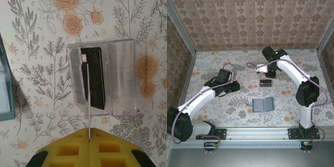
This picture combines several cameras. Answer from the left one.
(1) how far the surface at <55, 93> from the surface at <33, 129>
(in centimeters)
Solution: roughly 8.1 cm
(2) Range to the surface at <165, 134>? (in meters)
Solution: roughly 0.279 m
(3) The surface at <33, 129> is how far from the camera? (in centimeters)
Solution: roughly 24.9 cm
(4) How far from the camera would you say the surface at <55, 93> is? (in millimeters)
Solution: roughly 233 mm
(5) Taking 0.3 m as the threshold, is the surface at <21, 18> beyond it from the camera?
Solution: no
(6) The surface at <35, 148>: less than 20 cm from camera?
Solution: no
